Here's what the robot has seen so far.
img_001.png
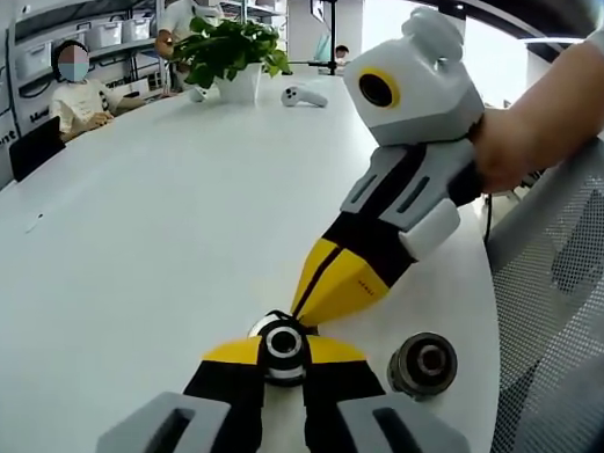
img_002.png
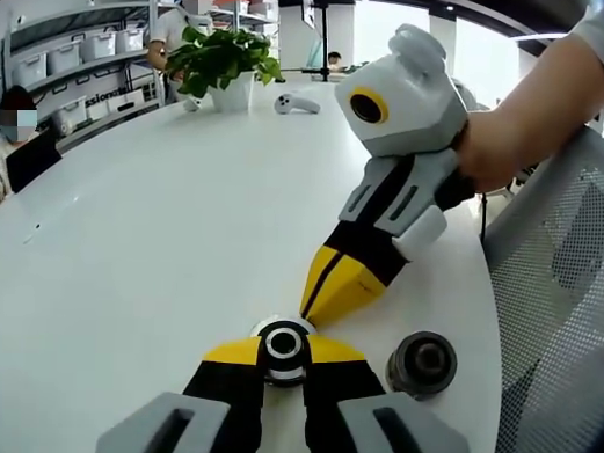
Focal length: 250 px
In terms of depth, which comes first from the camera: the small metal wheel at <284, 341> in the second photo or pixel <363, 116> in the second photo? The small metal wheel at <284, 341> in the second photo, it seems.
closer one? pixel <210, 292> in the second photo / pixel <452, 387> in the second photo That would be pixel <452, 387> in the second photo.
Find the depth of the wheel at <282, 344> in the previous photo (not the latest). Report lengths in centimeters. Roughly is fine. 12cm or so.
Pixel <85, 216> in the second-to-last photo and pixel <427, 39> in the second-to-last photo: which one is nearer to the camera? The closer one is pixel <427, 39> in the second-to-last photo.
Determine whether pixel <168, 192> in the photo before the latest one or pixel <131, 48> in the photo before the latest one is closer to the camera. The closer one is pixel <168, 192> in the photo before the latest one.
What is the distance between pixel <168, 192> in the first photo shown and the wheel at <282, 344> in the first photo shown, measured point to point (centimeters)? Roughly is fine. Around 24cm.
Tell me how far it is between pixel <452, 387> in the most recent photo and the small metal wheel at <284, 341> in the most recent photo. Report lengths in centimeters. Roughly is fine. 11cm
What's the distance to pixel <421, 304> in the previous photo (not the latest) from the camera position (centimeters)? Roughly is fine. It's about 16cm away.
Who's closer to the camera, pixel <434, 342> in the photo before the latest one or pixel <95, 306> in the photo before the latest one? The closer one is pixel <434, 342> in the photo before the latest one.
